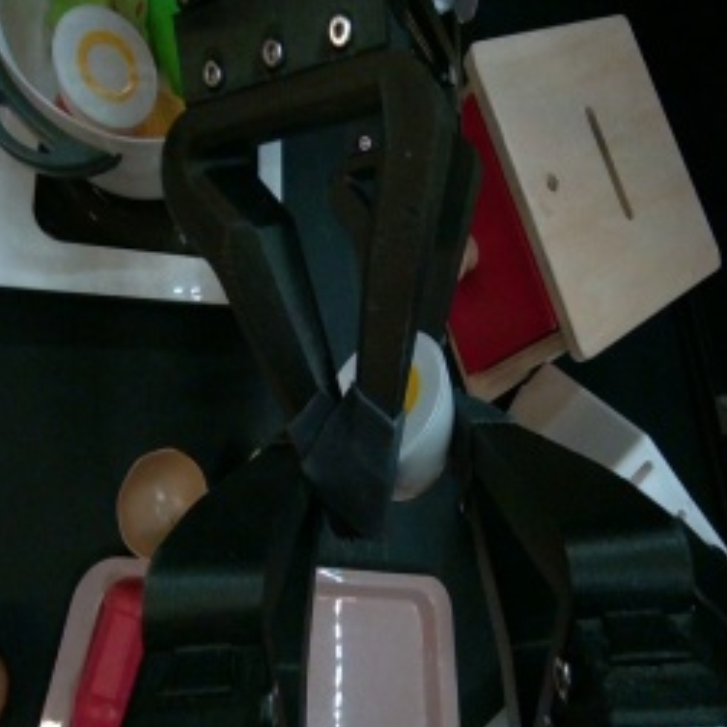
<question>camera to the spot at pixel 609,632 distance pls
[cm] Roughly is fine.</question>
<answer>around 7 centimetres</answer>
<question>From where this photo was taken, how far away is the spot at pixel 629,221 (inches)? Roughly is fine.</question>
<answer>around 11 inches</answer>
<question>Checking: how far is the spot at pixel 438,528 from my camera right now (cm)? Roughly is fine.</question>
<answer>around 30 centimetres</answer>
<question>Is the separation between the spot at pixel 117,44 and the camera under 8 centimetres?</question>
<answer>no</answer>
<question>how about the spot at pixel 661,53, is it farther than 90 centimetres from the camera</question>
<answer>no</answer>
